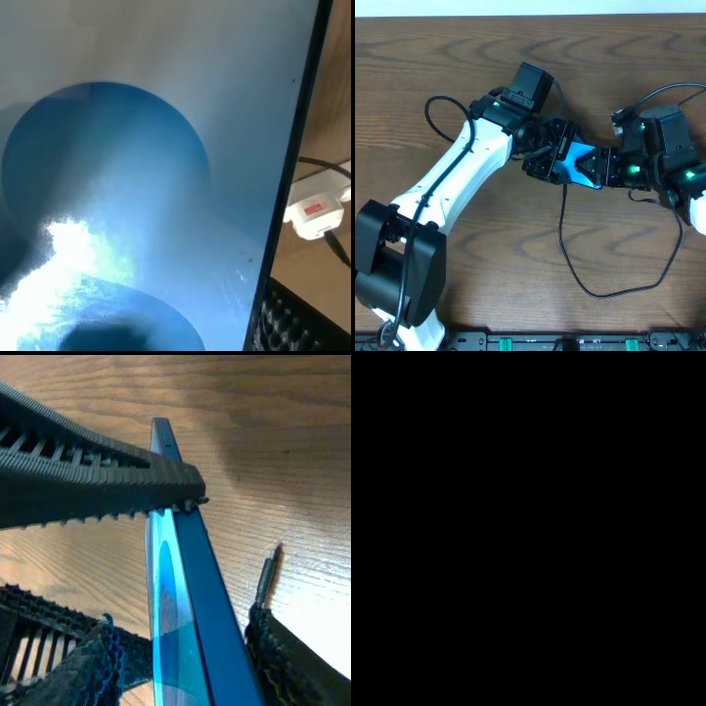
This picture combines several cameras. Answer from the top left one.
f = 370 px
**So how far away from us is the red label at pixel (316, 208) in this picture? Answer in millimeters. A rough figure will do. Reply in plain English.**
The z-distance from the camera to the red label at pixel (316, 208) is 419mm.

**If you measured from the camera, would the spot at (212, 297) or the spot at (2, 165) be closer? Reply in plain English.**
Comparing the spot at (212, 297) and the spot at (2, 165), the smaller distance from the camera belongs to the spot at (2, 165).

**What is the Euclidean distance between the spot at (164, 137) and the red label at pixel (316, 208)? Answer in millimeters. A rough figure will do. Reply in plain English.**
From the spot at (164, 137) to the red label at pixel (316, 208) it is 376mm.

**What is the distance between the spot at (45, 278) and the spot at (2, 165), measured point to point? Answer in millimeters. A rough figure will do. Reply in plain English.**
Going straight from the spot at (45, 278) to the spot at (2, 165) covers 30mm.

**Depth to the spot at (164, 137), please. Answer in millimeters. A rough figure will do. Reply in plain English.**
The z-distance from the camera to the spot at (164, 137) is 76mm.

